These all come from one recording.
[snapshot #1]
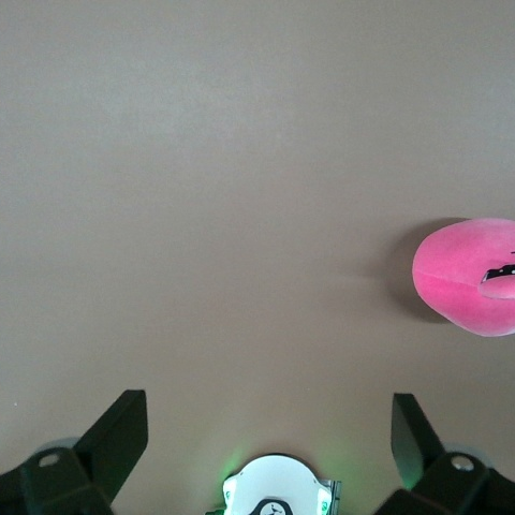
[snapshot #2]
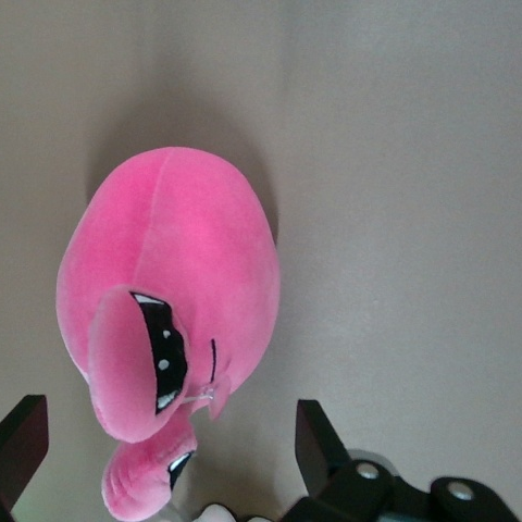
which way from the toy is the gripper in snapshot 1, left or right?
left
